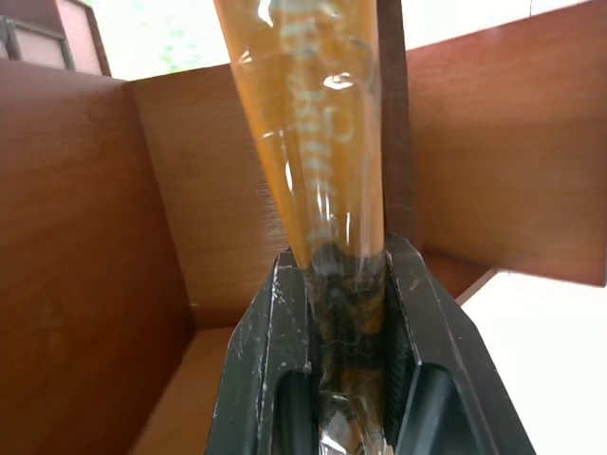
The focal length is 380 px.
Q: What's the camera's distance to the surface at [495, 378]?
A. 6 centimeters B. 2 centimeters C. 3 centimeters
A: A.
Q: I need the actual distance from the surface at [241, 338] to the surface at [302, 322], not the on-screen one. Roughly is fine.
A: 1 centimeter
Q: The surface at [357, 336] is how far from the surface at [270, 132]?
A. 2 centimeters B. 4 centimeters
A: B.
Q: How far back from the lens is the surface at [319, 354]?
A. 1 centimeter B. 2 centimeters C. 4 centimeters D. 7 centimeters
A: D.
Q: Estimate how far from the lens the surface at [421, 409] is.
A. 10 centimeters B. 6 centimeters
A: B.
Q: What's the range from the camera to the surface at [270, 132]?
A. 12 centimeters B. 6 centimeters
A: B.
